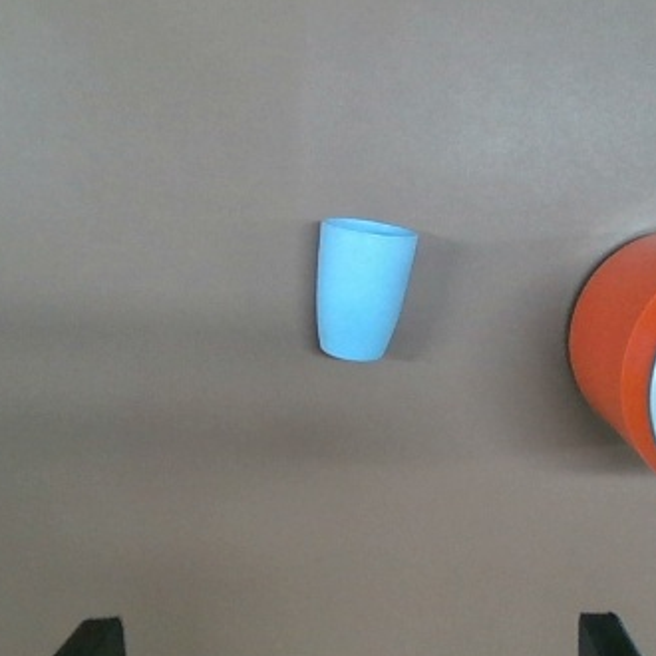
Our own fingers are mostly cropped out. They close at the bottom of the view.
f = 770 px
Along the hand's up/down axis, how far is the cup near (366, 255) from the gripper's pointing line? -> up: 8.0 centimeters
